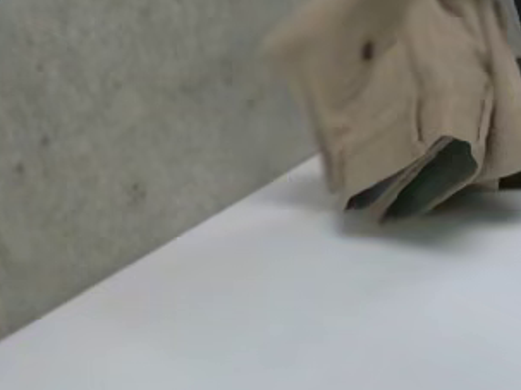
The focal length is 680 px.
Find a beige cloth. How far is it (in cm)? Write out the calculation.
Pixel: (398, 64)
Edges: (311, 125), (504, 36)
Apparent span = √((504 − 311)² + (125 − 36)²) = 213 px
Actual span ≈ 16.9 cm
Distance = focal length × actual span / apparent span = 680 × 16.9 / 213 = 54.0 cm
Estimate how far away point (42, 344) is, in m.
0.632
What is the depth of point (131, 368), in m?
0.518
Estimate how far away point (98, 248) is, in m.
0.754
